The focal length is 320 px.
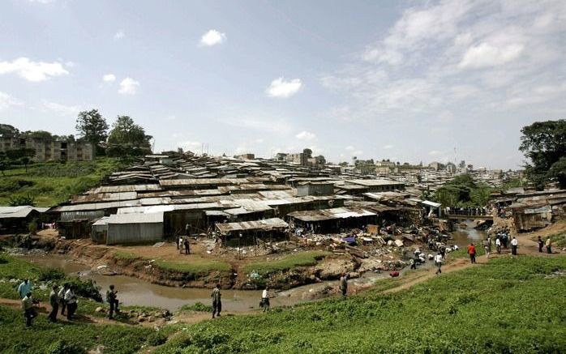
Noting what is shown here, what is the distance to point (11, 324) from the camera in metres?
12.3

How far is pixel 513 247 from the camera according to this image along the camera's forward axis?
74.8ft

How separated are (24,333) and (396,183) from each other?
58902 millimetres

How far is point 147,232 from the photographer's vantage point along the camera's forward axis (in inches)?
1213

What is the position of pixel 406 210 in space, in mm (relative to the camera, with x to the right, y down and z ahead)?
(16202, 4356, 41719)

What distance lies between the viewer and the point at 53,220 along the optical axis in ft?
122

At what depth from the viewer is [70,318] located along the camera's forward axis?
13648 mm

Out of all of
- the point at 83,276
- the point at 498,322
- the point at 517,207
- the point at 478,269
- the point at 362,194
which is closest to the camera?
the point at 498,322

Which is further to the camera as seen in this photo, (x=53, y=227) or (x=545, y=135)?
(x=545, y=135)

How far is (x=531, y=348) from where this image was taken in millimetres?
9148

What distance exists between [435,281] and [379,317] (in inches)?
260

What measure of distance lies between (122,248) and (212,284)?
11744mm

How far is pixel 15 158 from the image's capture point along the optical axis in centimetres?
7488

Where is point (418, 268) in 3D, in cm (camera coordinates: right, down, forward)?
(1118, 759, 2636)

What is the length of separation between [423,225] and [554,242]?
54.5ft

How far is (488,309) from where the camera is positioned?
12.6 meters

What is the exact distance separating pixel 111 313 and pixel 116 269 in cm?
1174

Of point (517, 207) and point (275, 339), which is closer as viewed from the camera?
point (275, 339)

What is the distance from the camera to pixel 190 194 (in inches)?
1694

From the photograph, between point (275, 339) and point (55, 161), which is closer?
point (275, 339)

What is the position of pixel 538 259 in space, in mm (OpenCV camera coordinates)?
(16232, 5248, 20203)

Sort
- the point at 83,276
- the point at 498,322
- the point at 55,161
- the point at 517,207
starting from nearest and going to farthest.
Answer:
the point at 498,322, the point at 83,276, the point at 517,207, the point at 55,161

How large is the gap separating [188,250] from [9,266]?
465 inches
